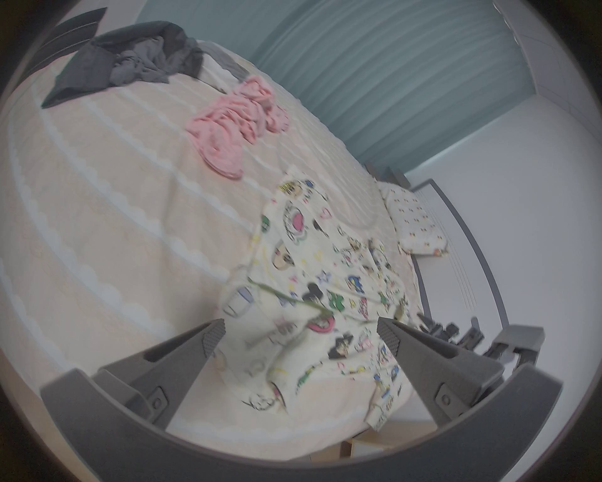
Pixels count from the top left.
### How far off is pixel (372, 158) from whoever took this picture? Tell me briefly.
1436 millimetres, roughly.

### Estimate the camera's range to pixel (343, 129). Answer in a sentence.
Pixel (343, 129) sits about 1224 millimetres away.

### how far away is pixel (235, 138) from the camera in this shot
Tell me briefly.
Looks like 245 millimetres.

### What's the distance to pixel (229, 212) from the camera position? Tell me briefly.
Depth: 203 millimetres.

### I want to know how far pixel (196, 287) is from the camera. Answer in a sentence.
The depth is 135 millimetres.

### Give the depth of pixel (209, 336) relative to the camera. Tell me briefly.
Estimated at 78 millimetres.

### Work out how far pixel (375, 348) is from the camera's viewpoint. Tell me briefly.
288 millimetres or so.

